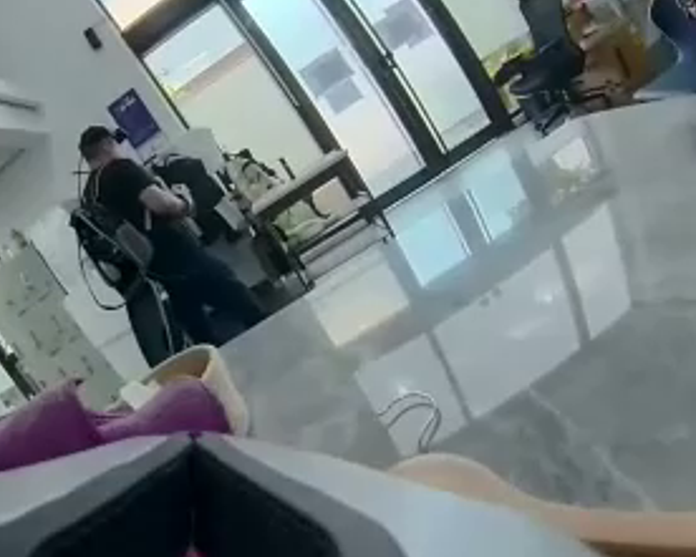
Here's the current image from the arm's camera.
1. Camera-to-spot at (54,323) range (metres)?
Maybe 2.58 m.
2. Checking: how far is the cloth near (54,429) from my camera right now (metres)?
Estimated at 0.12 m.
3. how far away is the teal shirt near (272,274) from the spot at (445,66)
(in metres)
I can't answer that: there isn't a teal shirt in the photo.
